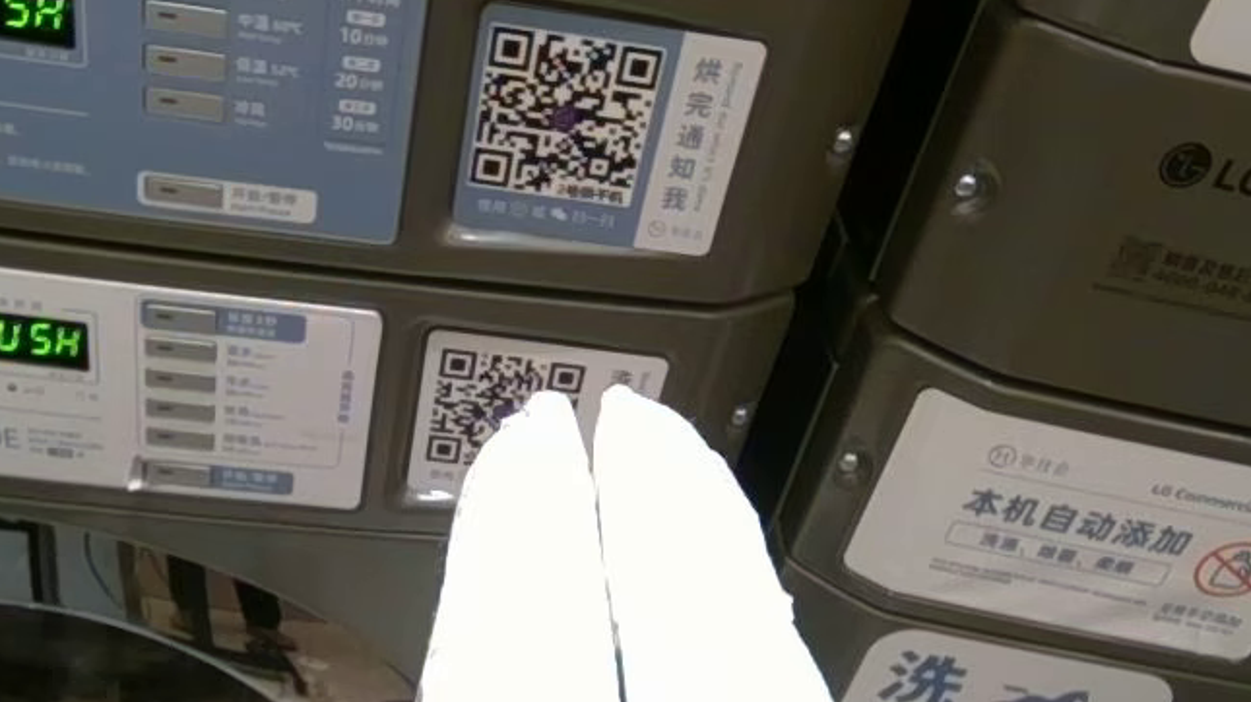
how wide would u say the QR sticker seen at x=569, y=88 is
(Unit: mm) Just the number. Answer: 62
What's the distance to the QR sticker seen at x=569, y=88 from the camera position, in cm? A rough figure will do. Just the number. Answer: 44
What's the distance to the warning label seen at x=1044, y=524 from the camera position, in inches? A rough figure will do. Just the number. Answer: 22
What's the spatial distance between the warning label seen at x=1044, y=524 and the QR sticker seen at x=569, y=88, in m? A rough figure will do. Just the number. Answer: 0.29
